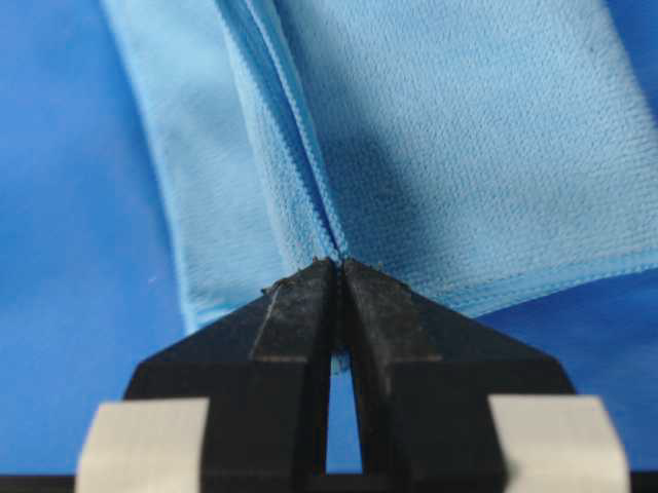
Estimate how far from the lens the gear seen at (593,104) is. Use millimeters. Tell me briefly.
There isn't a gear in this view.

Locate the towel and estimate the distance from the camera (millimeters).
(464,135), 187 millimeters

